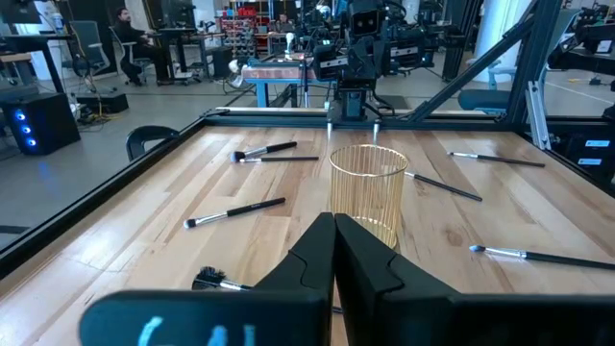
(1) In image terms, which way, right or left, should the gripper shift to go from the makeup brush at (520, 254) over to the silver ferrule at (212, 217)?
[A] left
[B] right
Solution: [A] left
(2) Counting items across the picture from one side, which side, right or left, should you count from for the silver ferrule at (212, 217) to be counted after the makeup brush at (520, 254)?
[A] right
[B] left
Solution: [A] right
